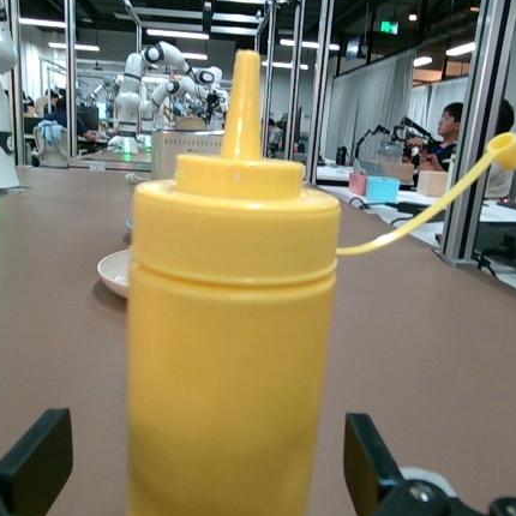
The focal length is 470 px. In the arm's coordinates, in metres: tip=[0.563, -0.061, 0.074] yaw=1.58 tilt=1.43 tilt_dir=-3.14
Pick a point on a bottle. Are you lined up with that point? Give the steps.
Bottle: at (233, 251)
Spot straight below the gripper: (212, 423)
Error right in the picture ≈ 0.005 m
Error up in the picture ≈ -0.029 m (as if seen from straight overhead; perspective puts the point's pixel above the landing spot)
Picture right, in the arm's axes = (cos(yaw), sin(yaw)) = (cos(1.58), sin(1.58)) = (-0.009, 1.000)
Picture up, in the arm's axes = (-sin(yaw), cos(yaw)) = (-1.000, -0.009)
Move = error right × picture right + error up × picture up = 0.005 × (-0.009, 1.000) + (-0.029) × (-1.000, -0.009) = (0.029, 0.005) m
Target = tip + move = (0.563, -0.061) + (0.029, 0.005) = (0.592, -0.056) m
Distance to move = √(0.029² + 0.005²) = 0.029 m
Lined up (within 0.02 m)? 0.029 ≥ 0.02, so no
